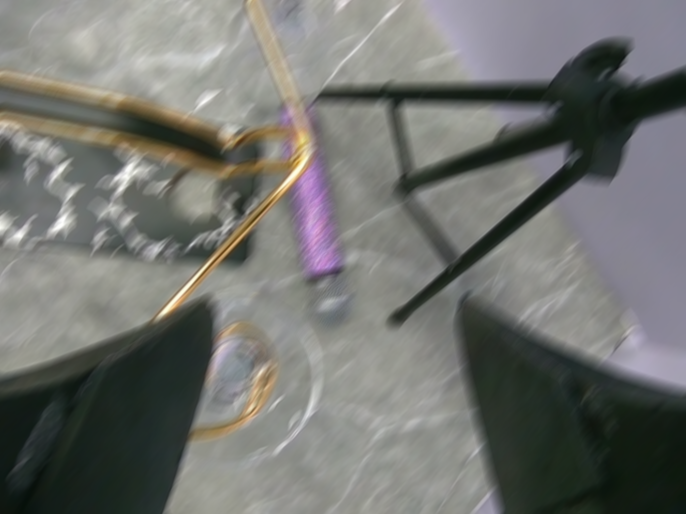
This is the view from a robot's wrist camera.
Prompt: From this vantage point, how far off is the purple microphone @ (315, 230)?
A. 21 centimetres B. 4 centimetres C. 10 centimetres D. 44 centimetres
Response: D

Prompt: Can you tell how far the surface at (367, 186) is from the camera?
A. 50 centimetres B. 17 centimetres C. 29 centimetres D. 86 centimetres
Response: A

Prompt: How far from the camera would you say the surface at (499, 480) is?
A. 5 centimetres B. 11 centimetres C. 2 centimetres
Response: B

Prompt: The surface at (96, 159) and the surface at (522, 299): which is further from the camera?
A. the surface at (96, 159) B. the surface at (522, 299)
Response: B

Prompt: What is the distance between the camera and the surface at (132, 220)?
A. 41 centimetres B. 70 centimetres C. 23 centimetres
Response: A

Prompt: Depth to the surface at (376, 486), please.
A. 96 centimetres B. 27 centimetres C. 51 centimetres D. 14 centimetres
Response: C

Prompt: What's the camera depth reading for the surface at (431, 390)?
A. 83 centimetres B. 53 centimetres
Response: B

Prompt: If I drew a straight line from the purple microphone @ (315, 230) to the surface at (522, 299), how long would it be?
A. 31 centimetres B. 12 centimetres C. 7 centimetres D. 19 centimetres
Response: A

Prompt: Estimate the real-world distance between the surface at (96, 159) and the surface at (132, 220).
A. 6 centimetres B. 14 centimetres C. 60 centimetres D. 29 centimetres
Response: A

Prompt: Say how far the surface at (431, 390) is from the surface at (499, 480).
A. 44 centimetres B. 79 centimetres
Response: A

